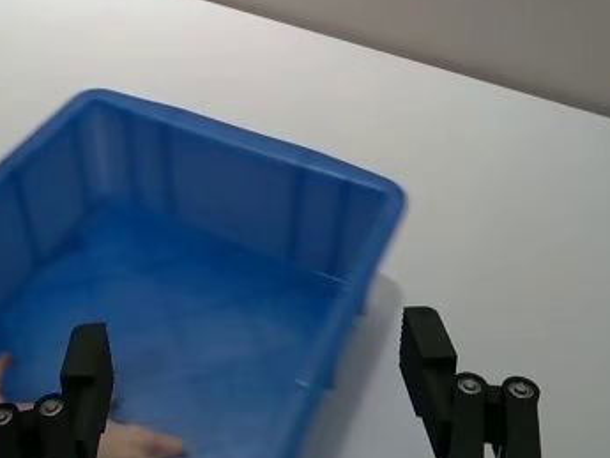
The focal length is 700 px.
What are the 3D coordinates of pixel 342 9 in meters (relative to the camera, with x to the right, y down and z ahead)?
(0.030, -0.177, 0.554)

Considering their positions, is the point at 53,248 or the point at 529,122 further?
the point at 529,122

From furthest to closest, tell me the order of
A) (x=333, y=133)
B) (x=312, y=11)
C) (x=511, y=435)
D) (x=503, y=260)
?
(x=312, y=11)
(x=333, y=133)
(x=503, y=260)
(x=511, y=435)

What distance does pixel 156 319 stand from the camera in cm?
34.9

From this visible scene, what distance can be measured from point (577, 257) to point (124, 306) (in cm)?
25.3

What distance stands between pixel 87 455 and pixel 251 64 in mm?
415

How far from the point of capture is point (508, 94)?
0.523 m

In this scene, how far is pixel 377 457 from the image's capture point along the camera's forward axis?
31.6 centimetres

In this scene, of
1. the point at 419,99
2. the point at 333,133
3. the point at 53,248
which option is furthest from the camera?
the point at 419,99

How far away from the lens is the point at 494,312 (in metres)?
0.379

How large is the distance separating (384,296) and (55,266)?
175mm

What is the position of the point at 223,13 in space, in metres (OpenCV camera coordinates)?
(-0.069, -0.183, 0.574)

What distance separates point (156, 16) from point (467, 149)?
0.904 feet

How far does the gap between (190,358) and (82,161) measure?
122 mm

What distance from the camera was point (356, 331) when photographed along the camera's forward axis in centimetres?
36.1

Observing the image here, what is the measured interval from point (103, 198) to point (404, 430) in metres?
0.205

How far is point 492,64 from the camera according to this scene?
534 mm

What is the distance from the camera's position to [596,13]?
1.569ft

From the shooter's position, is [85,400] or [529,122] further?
[529,122]

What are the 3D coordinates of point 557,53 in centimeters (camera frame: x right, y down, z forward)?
(18.0, -12.6, 50.8)

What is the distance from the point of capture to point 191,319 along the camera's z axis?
1.152 ft

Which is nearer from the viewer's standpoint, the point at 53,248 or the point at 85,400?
the point at 85,400

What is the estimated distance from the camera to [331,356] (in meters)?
0.266
